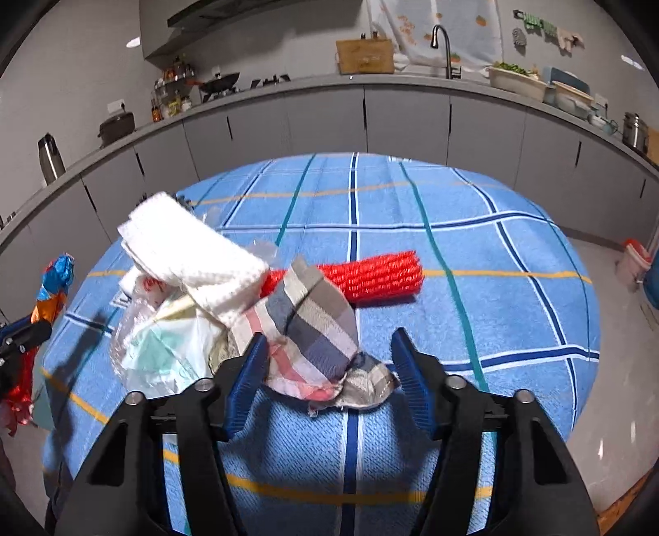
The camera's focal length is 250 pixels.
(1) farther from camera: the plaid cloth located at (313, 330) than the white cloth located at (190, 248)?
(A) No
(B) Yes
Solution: A
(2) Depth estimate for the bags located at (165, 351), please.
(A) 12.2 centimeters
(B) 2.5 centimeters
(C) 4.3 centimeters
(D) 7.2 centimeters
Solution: A
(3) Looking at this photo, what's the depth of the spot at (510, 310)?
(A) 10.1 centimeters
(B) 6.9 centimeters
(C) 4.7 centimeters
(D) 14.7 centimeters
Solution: D
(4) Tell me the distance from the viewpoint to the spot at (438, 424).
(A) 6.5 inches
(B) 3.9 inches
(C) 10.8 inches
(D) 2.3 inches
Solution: D
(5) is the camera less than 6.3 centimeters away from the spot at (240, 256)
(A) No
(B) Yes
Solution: A
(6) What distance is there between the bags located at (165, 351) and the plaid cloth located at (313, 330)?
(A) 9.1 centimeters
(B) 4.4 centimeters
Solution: A
